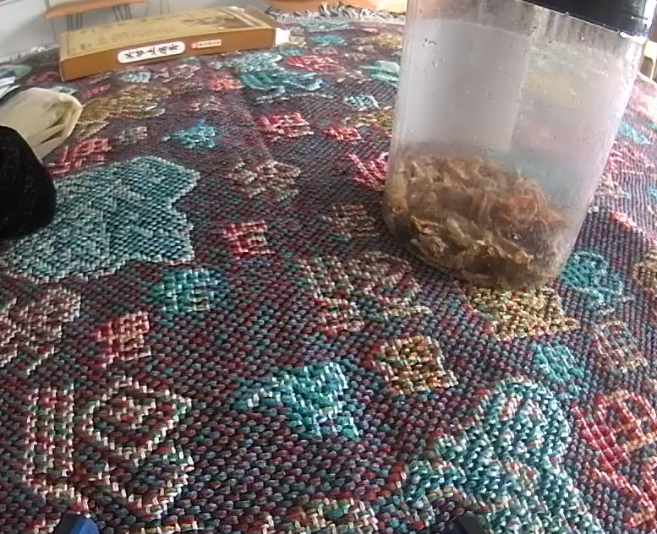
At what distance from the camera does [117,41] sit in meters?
0.386

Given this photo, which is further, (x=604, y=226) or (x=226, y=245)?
(x=604, y=226)

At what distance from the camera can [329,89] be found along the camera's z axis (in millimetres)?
335

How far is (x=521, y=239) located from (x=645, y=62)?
7.037 ft

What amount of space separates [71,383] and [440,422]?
0.356 ft

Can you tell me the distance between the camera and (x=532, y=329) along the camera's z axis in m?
0.172

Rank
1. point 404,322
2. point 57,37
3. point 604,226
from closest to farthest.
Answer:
1. point 404,322
2. point 604,226
3. point 57,37

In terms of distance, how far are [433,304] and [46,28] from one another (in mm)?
2771

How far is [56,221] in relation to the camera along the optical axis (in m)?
0.205

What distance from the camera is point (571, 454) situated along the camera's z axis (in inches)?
5.27

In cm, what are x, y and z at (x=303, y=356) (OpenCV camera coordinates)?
(-0.8, 2.7, 15.4)

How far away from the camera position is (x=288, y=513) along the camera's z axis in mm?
113

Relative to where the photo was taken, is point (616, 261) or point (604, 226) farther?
point (604, 226)

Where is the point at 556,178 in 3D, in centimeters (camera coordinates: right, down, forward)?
(7.8, -3.3, 16.6)

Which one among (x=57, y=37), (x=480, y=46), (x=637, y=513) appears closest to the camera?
(x=637, y=513)

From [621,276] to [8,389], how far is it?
0.238 metres

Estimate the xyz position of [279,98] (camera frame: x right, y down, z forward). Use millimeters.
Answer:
(-28, -108, 320)

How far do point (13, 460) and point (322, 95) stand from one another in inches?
10.97

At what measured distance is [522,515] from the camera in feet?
0.383

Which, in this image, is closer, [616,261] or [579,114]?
[579,114]

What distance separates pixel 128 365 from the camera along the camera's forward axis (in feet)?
0.478

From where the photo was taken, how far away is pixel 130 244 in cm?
19.2

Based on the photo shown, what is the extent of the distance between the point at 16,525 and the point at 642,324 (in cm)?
22.4
